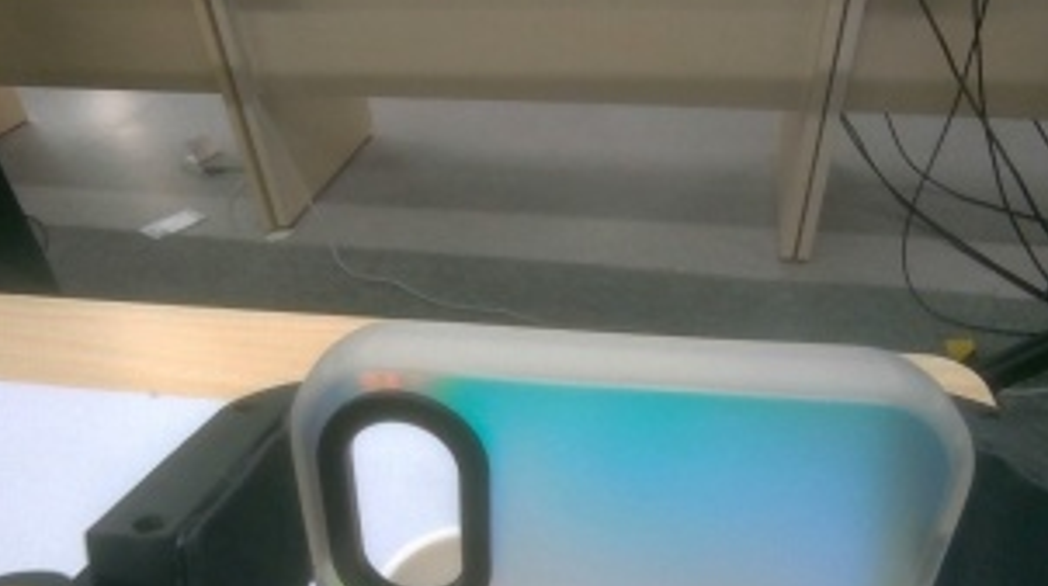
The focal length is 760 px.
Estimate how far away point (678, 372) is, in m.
0.07
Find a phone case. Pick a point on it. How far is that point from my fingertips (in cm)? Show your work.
Where the fingertips would meet: at (594, 415), depth ~ 11.2 cm
Phone case: at (709, 483), depth ~ 7.3 cm
Forward = object depth - fingertip depth = 7.3 - 11.2 = -3.9 cm
Right of the fingertips ~ 0.8 cm
Down from the fingertips ~ 0.4 cm
Distance = sqrt(forward**2 + right**2 + down**2) = sqrt((-3.9)**2 + 0.8**2 + 0.4**2) = 4.0 cm
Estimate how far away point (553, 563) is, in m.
0.08
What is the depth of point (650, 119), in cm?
225.9
